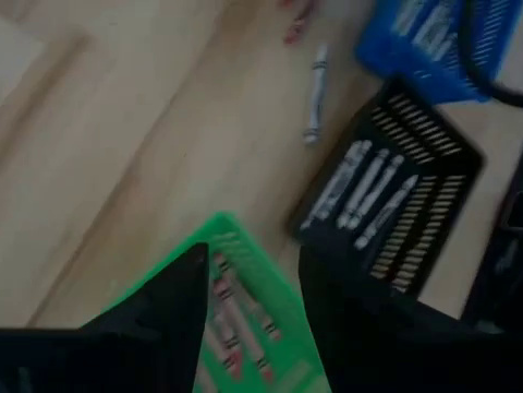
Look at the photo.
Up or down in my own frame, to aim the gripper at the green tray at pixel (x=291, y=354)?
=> Down
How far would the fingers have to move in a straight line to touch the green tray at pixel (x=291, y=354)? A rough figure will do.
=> Roughly 0.20 m
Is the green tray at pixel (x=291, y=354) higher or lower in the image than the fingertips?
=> Lower
